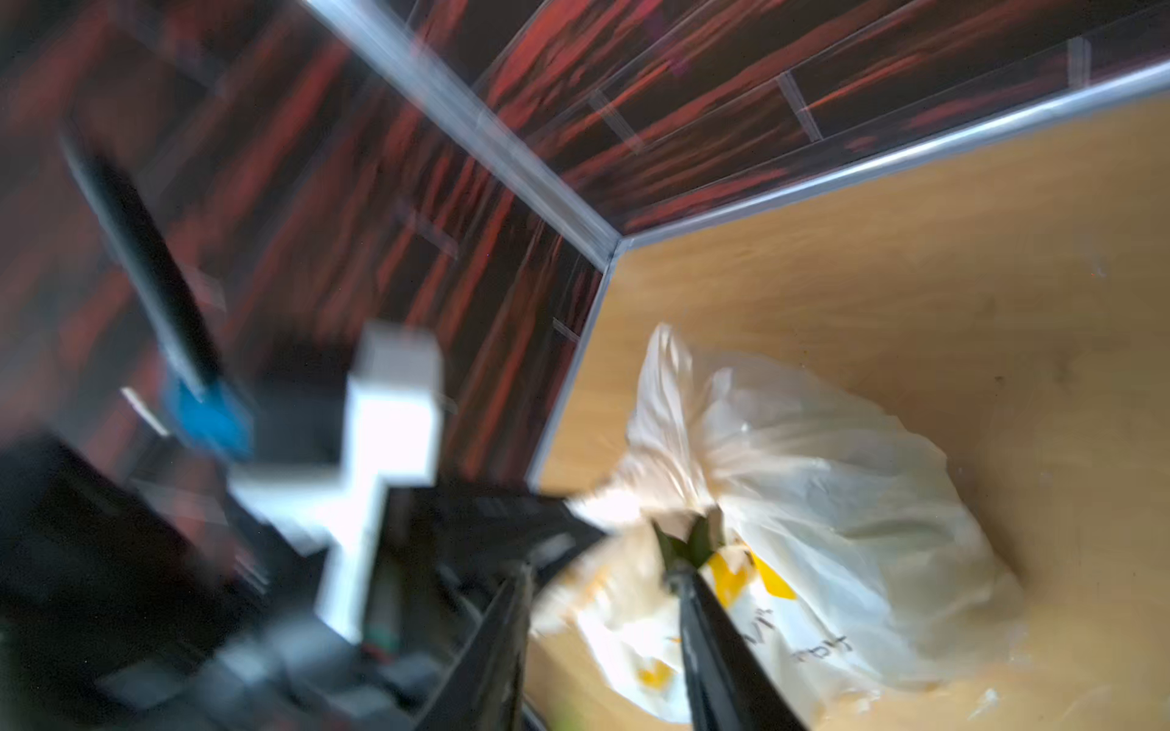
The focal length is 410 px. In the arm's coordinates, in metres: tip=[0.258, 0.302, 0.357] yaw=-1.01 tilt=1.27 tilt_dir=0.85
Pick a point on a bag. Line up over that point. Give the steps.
Bag: pixel (883, 595)
Spot straight below the gripper: (844, 663)
Offset right in the image ~ 0.029 m
Offset up in the image ~ 0.018 m
Image right, in the arm's axes = (cos(yaw), sin(yaw)) = (cos(-1.01), sin(-1.01)) = (0.532, -0.847)
Image up, in the arm's axes = (-sin(yaw), cos(yaw)) = (0.847, 0.532)
Move = offset right * image right + offset up * image up = 0.029 * (0.532, -0.847) + 0.018 * (0.847, 0.532) = (0.031, -0.015) m
Goal = tip + move = (0.258, 0.302) + (0.031, -0.015) = (0.289, 0.287) m
Distance to move = sqrt(0.031**2 + (-0.015)**2) = 0.034 m
Lined up to begin with (within 0.02 m)? 0.034 >= 0.02, so no
